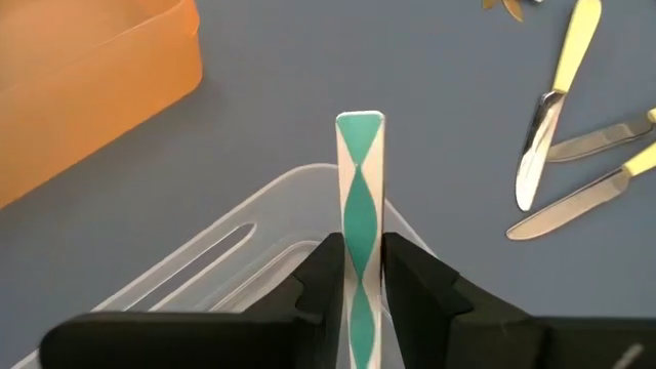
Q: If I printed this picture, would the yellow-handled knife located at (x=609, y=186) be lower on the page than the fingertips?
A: no
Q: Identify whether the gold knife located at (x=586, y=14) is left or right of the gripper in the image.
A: right
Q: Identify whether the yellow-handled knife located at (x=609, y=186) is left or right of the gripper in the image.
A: right
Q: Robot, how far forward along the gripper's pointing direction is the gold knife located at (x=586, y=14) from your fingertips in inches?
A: 8.3
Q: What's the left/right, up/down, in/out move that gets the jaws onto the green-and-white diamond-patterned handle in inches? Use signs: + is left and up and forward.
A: [+0.0, +1.6, +0.1]
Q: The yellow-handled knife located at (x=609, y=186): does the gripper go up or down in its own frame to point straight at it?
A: down
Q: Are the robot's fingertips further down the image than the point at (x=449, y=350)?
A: no
